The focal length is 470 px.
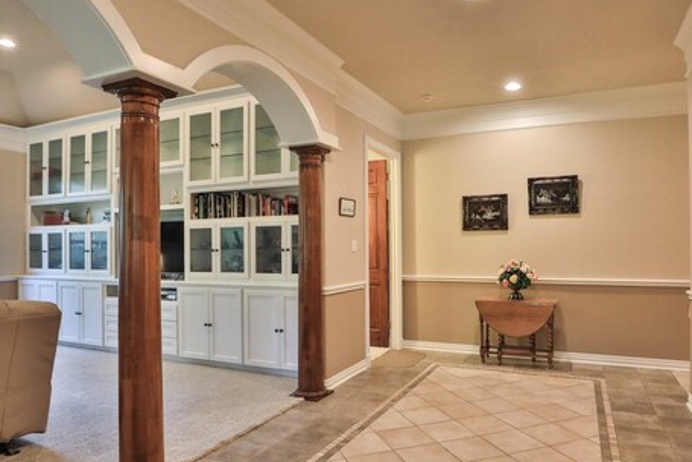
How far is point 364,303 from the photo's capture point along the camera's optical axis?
4.39m

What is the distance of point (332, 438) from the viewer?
277 centimetres

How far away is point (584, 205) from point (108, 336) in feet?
16.8

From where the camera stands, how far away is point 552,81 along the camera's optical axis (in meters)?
4.07

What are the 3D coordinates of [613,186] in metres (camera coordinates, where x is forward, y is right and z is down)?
(4.34, 2.57, -0.43)

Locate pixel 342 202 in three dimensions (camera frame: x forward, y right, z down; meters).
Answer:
(4.04, -0.02, -0.24)

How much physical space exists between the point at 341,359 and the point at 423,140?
8.52 ft

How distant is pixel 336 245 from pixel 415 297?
1.68 metres

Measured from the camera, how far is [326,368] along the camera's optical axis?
3746mm

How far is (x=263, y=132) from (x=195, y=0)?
1.76 m

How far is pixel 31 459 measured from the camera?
259cm

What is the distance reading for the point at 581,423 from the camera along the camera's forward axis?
9.49ft

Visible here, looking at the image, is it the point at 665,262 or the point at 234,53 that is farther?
the point at 665,262

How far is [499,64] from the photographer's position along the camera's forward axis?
146 inches

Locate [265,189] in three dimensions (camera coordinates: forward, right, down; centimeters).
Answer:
(451, -75, -39)

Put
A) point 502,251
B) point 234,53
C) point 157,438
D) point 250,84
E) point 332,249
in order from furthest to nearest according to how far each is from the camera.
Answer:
point 502,251, point 332,249, point 250,84, point 234,53, point 157,438

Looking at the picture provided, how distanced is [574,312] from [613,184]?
130cm

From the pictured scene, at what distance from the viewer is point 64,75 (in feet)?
15.7

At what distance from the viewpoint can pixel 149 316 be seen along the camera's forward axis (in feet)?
7.32

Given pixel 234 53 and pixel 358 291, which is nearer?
pixel 234 53

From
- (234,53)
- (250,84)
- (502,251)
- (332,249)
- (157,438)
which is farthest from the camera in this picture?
(502,251)

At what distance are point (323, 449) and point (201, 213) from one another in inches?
106

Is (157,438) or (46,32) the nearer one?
(157,438)
